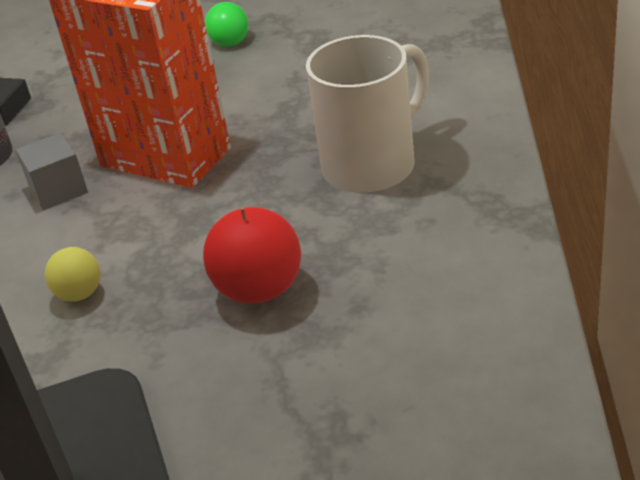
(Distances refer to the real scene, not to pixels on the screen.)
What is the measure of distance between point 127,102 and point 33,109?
0.649 ft

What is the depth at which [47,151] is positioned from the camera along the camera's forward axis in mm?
877

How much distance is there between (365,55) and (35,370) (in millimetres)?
352

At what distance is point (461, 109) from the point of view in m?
0.924

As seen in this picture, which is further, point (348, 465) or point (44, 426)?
point (348, 465)

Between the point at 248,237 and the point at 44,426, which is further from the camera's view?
the point at 248,237

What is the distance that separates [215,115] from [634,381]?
0.770 meters

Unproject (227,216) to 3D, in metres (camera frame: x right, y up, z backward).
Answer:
(-0.065, 0.016, -0.746)

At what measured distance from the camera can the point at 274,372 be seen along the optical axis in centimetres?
70.9

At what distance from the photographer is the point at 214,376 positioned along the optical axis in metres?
0.713

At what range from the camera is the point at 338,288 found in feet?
2.512

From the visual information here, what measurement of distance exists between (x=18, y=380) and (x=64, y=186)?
36.9cm

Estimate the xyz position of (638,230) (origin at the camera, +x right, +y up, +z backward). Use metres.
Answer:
(0.386, 0.012, -1.295)

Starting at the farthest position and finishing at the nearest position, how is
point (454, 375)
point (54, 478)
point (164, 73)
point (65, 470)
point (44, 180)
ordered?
point (44, 180), point (164, 73), point (454, 375), point (65, 470), point (54, 478)

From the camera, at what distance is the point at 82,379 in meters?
0.712

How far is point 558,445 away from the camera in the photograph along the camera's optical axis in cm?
63.5

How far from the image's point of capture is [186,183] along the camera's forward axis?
880 mm
